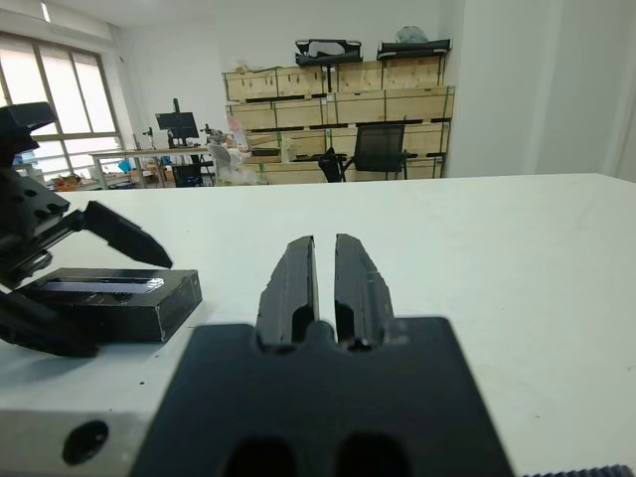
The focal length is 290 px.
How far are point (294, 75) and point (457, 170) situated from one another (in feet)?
5.669

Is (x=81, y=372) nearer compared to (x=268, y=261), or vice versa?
(x=81, y=372)

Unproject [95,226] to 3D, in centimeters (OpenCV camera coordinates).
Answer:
(-17.9, -2.2, 22.6)

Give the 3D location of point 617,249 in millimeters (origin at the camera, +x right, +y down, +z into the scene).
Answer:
(279, -5, 279)

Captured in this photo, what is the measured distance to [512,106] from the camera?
2.200 metres

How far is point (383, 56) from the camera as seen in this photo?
8.355ft

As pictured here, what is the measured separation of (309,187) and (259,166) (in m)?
2.487

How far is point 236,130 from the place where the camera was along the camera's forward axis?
3.006m

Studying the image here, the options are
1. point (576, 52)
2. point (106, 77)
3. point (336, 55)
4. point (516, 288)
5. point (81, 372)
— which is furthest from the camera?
point (106, 77)

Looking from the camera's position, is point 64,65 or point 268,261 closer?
point 268,261

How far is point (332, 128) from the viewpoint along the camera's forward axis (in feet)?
8.906

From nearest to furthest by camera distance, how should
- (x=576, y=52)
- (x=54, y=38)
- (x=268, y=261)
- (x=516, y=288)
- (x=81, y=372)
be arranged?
(x=81, y=372), (x=516, y=288), (x=268, y=261), (x=576, y=52), (x=54, y=38)

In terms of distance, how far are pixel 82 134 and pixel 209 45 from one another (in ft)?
7.231

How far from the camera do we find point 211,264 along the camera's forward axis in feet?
0.966

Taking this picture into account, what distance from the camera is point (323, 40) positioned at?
8.308ft

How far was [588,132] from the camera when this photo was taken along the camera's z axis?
2.127 m

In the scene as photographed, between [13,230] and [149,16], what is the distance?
17.099 feet

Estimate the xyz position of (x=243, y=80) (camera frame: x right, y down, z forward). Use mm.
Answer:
(-825, -1701, 2873)

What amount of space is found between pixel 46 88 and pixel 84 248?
201.55 inches

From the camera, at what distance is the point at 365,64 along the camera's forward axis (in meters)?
2.619

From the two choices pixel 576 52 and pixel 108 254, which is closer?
pixel 108 254

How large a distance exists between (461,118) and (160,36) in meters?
4.056

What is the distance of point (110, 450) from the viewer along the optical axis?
117mm
